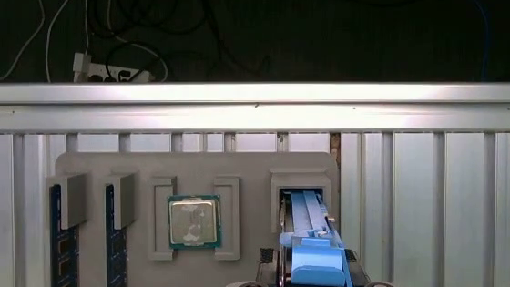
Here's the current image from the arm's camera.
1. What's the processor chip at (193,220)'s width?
~3.6 centimeters
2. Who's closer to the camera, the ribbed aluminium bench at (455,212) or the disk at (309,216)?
The disk
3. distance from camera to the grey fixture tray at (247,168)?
~26.4 centimeters
